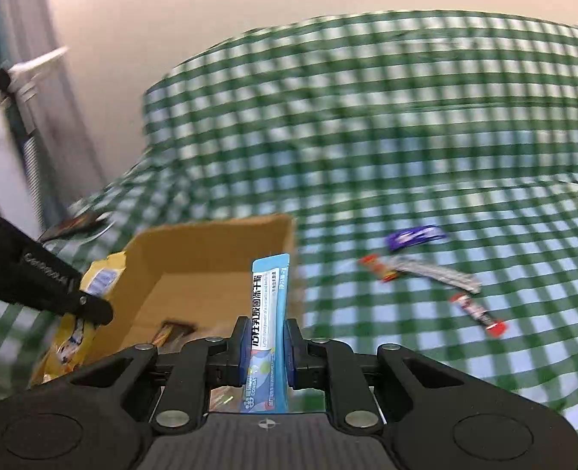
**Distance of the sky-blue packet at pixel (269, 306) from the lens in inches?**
about 5.3 in

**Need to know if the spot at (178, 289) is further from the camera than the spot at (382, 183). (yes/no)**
no

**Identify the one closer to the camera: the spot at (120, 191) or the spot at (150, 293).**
the spot at (150, 293)

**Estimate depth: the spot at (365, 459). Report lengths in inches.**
about 1.7 in

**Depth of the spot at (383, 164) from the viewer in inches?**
about 27.6 in

